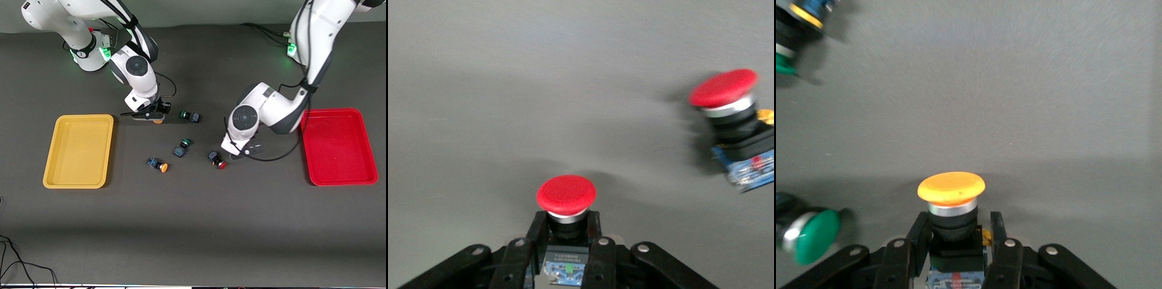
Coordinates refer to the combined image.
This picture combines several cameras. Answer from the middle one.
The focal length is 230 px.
### does point (450,263) sit further than 80 mm away from the lens
Reply YES or NO.
YES

### How far is the loose red button at (731,129) to point (510,147)?
171 mm

### What distance separates point (437,128) from the camera?
213 mm

### Figure out whether point (702,231) or point (708,118) is nearer the camera.
point (708,118)

### At what distance from the camera does the loose red button at (731,129) appear?
148 mm

### From the camera, how far is point (462,36)?
181 mm

